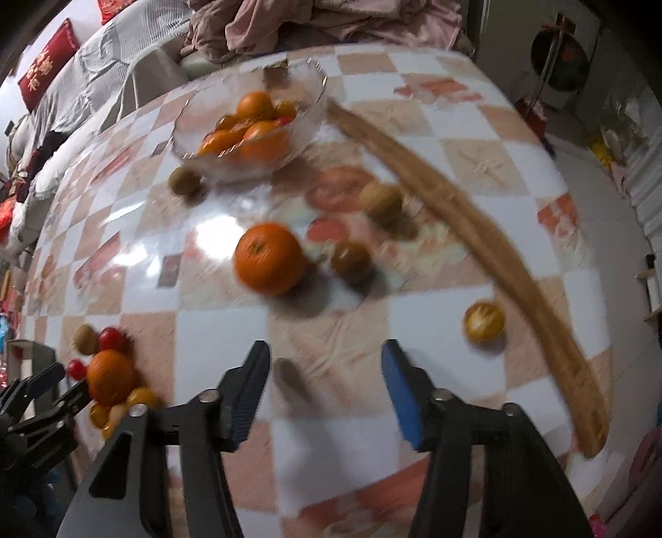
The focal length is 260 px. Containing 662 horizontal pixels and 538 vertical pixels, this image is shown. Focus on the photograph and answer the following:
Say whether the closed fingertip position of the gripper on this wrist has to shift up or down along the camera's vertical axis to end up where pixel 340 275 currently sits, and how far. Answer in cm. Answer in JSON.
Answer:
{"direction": "up", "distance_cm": 4.0}

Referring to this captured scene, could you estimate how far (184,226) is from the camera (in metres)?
0.170

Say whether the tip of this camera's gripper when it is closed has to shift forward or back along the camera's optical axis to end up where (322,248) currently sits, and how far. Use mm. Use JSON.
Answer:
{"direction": "forward", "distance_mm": 20}

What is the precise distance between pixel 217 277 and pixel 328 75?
249 millimetres

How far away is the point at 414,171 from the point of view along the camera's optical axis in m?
0.147

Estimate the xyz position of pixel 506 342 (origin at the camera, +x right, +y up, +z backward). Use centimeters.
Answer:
(10.4, -3.4, -11.6)

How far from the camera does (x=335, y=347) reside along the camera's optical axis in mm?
130

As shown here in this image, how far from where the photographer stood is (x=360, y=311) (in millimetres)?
134

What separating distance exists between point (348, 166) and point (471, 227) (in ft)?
0.308

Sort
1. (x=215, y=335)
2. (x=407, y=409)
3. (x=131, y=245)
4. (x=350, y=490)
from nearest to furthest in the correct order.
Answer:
(x=407, y=409) → (x=350, y=490) → (x=215, y=335) → (x=131, y=245)

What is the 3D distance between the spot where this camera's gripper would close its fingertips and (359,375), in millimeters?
21

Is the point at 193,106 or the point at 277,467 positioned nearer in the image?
the point at 277,467

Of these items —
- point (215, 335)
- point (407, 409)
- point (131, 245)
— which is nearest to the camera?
point (407, 409)

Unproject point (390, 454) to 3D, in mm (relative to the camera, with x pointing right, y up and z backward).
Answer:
(34, -89, -107)

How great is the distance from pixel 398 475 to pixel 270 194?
0.630 ft

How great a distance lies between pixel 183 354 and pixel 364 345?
4.34 inches

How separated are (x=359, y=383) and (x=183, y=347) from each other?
0.357 feet

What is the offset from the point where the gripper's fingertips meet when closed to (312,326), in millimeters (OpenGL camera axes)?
(-8, 13, -6)

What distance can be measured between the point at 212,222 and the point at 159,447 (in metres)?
0.151

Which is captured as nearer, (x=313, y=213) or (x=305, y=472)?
(x=305, y=472)

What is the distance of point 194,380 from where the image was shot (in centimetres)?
13.2

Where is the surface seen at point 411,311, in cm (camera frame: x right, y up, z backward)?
(4.6, -1.6, -13.0)

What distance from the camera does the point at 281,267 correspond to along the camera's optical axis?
120mm

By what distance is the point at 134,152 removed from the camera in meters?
0.232

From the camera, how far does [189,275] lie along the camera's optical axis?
155 millimetres

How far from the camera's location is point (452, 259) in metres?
0.136

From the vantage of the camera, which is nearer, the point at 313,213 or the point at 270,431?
the point at 270,431
